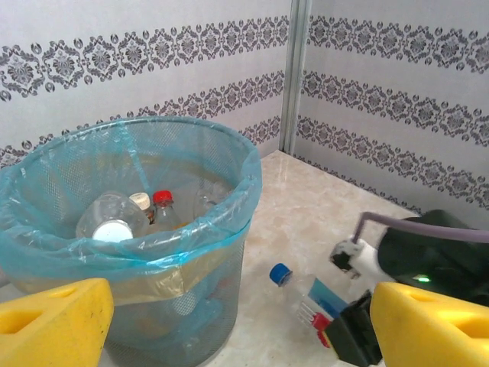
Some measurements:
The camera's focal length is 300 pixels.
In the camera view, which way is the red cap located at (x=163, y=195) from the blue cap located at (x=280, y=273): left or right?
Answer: Left
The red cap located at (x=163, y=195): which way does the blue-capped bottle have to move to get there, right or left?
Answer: Left
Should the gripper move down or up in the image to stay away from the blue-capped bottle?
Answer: Up
